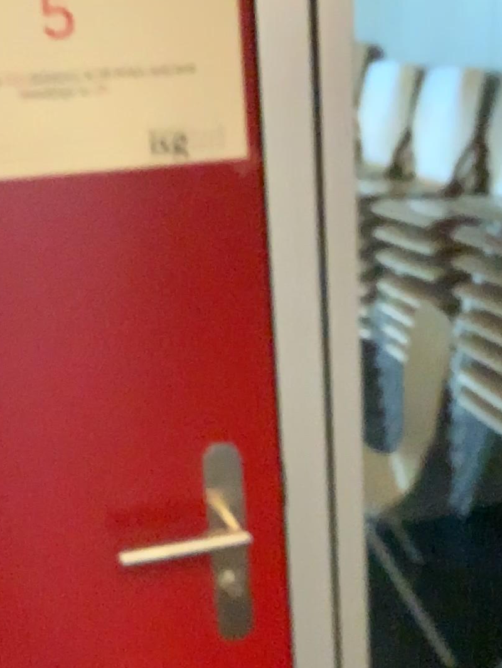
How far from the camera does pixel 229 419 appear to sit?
1.02 meters

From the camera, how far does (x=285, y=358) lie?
1024 millimetres

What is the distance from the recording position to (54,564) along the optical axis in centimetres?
101

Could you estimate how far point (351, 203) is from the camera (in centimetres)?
102

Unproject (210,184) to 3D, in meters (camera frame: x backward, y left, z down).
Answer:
(-0.96, 0.04, -0.14)

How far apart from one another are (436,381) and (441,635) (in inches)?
32.4

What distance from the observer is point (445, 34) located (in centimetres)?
269

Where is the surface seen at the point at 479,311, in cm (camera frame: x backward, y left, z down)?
(-285, -64, -6)

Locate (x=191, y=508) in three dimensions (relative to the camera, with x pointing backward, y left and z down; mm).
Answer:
(-1046, 61, 180)

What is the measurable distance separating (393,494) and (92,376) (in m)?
1.94

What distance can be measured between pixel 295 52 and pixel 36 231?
28 cm

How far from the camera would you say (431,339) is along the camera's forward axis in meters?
3.08

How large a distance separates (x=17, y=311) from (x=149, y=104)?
0.22m

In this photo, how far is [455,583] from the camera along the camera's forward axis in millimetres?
2836

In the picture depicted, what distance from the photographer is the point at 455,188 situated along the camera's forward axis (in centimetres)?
293

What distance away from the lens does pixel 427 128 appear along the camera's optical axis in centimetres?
354
